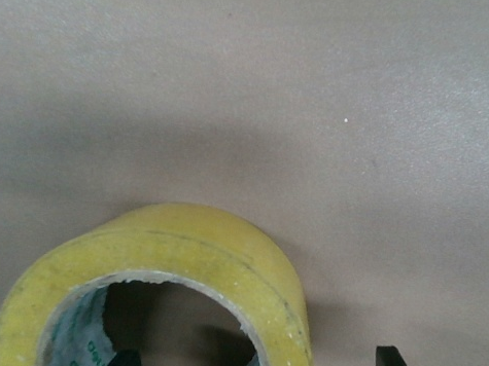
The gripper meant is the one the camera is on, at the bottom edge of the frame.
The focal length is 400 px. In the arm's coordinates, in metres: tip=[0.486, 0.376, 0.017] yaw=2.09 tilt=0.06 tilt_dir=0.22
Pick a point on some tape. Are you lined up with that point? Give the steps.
Tape: at (212, 260)
Where the gripper would land: (259, 355)
Offset right in the image ≈ -0.013 m
Offset up in the image ≈ 0.049 m
Image right, in the arm's axes = (cos(yaw), sin(yaw)) = (cos(2.09), sin(2.09)) = (-0.496, 0.868)
Image up, in the arm's axes = (-sin(yaw), cos(yaw)) = (-0.868, -0.496)
Move = offset right × image right + offset up × image up = -0.013 × (-0.496, 0.868) + 0.049 × (-0.868, -0.496) = (-0.036, -0.036) m
New position = tip + move = (0.486, 0.376) + (-0.036, -0.036) = (0.450, 0.340) m
Length of the move = √((-0.036)² + (-0.036)²) = 0.051 m
Lined up (within 0.02 m)? 0.051 ≥ 0.02, so no
